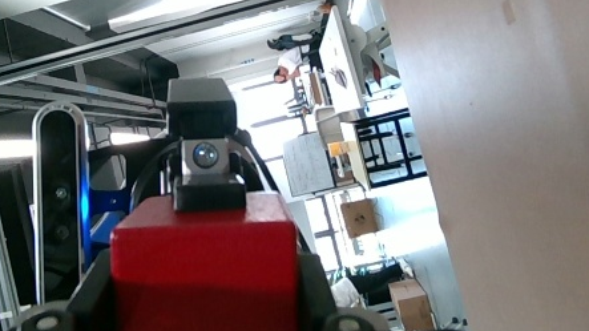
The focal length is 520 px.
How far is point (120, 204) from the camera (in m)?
0.29
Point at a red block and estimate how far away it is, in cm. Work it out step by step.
Location: (206, 282)
Endpoints: (117, 305), (295, 297)
Apparent size = sqrt((295 - 117)^2 + (305 - 297)^2) = 178 px
Physical size ≈ 4.7 cm
Distance from the camera = focal length * physical size / apparent size = 520 * 4.7 / 178 = 13.7 cm
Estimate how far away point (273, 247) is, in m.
0.14
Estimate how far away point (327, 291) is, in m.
0.13
